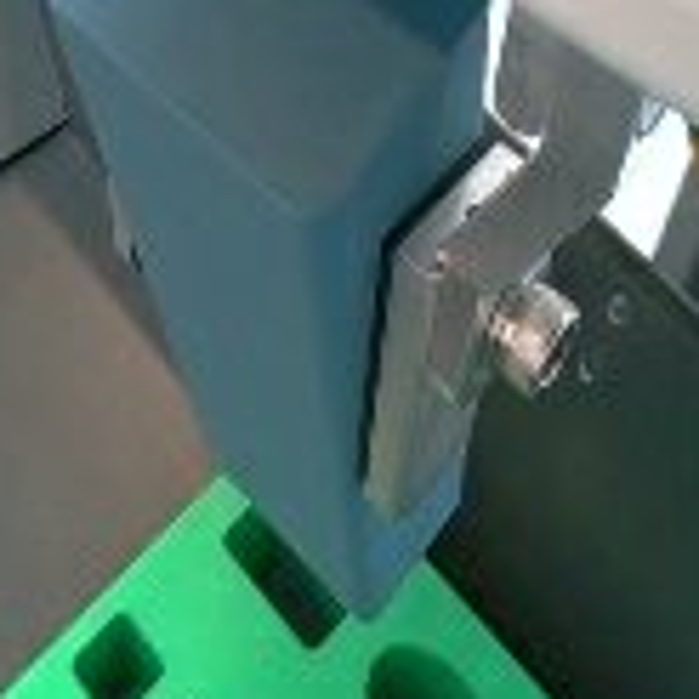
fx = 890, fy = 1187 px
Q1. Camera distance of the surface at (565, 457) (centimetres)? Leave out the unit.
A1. 33.7

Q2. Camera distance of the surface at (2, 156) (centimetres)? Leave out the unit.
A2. 50.0

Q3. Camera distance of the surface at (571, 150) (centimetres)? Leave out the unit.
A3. 11.2

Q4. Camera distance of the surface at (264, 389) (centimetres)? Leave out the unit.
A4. 14.9

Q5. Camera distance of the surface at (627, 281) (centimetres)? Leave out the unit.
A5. 30.7

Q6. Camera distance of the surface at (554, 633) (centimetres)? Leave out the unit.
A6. 35.7

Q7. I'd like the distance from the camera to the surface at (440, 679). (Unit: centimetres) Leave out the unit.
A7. 33.9

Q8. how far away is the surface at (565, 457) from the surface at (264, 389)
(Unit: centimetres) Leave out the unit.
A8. 21.2

